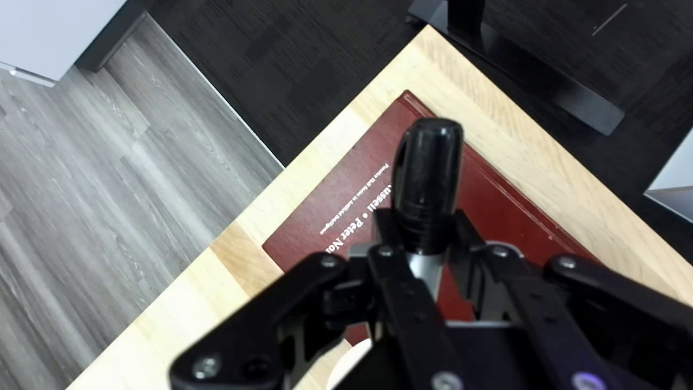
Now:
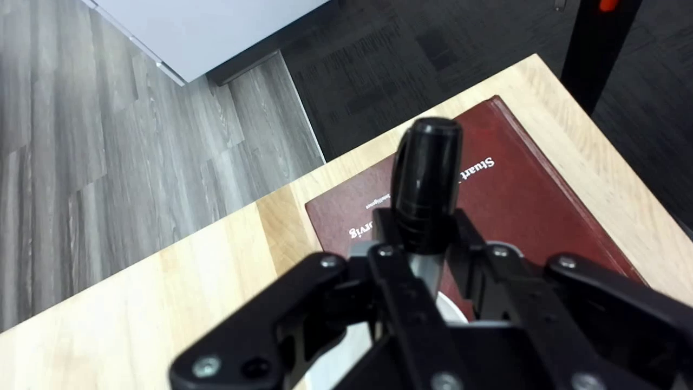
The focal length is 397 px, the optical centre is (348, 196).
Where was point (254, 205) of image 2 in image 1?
[210, 250]
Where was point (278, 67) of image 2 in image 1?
[152, 32]
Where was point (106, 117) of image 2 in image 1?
out of view
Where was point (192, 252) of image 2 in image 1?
[167, 313]
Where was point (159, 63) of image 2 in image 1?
[13, 70]
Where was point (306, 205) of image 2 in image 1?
[264, 246]
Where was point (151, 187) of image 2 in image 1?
[72, 205]
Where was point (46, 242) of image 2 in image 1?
out of view
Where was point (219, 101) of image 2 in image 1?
[103, 90]
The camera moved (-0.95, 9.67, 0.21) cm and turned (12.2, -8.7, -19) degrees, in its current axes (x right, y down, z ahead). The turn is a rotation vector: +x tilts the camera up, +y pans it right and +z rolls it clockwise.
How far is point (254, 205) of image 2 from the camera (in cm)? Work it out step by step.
Match in image 1: (210, 250)
Lens distortion: small
Corrected for the turn = (210, 250) rotated by (-12.2, 8.7, 19) degrees = (246, 295)
Parallax in y = 295 - 205 = 90 px
Pixels from centre = 295 - 196 = 99 px
Depth = (focal length * move down - pixels from centre * move ahead) / parallax = (397 * 9.67 - 99 * 0.21) / 90 = (3838.99 - 20.79) / 90 = 3818.2 / 90 = 42.4 cm
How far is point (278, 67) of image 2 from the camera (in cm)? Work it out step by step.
Match in image 1: (152, 32)
Lens distortion: small
Corrected for the turn = (152, 32) rotated by (-12.2, 8.7, 19) degrees = (275, 90)
Parallax in y = 90 - 67 = 23 px
Pixels from centre = 90 - 196 = -106 px
Depth = (focal length * move down - pixels from centre * move ahead) / parallax = (397 * 9.67 - (-106) * 0.21) / 23 = (3838.99 - (-22.26)) / 23 = 3861.25 / 23 = 167.9 cm
